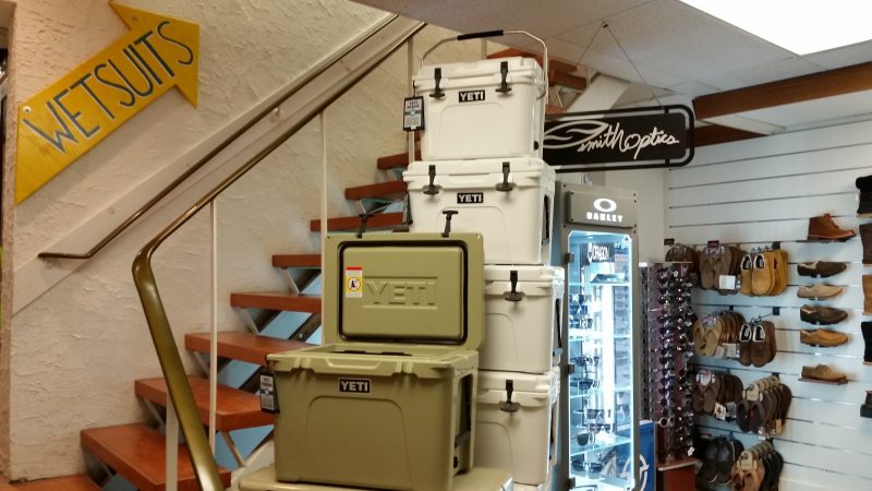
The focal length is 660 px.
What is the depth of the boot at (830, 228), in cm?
502.1
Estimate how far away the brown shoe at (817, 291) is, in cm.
503.1
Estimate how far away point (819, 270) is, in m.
5.04
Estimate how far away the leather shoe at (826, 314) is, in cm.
500.8
